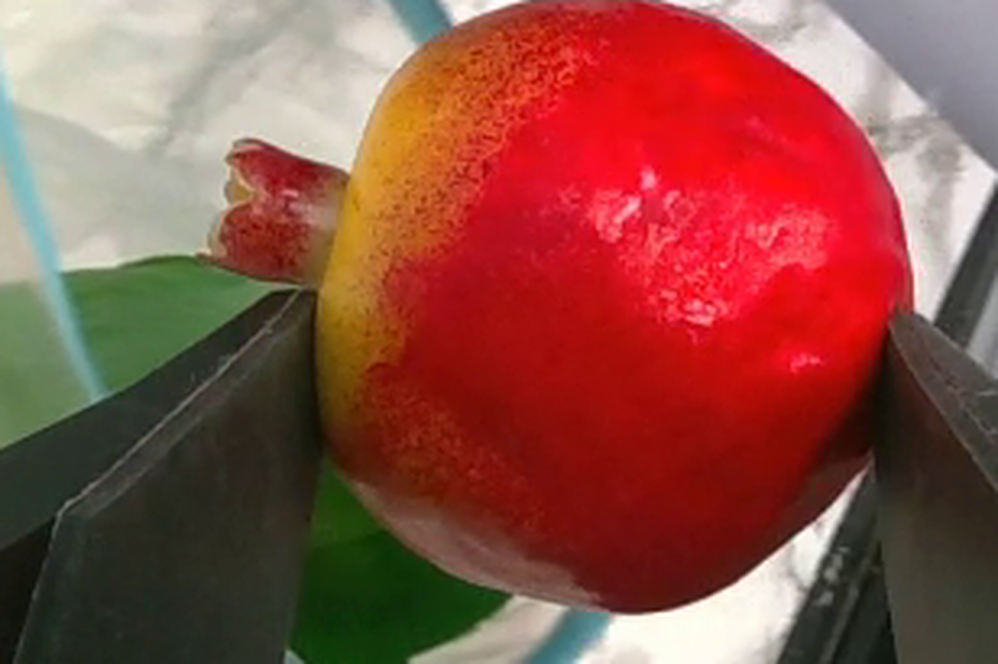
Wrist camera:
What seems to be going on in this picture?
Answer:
A gripper seems to be grasping or picking up a round object.
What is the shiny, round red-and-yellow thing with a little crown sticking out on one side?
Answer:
It looks like a pomegranate, either real or artificial.
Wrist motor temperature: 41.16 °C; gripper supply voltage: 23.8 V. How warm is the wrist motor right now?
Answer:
The wrist motor is at 41.16 °C.
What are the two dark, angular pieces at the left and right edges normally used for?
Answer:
They are gripper jaws, normally used for grasping and holding objects.
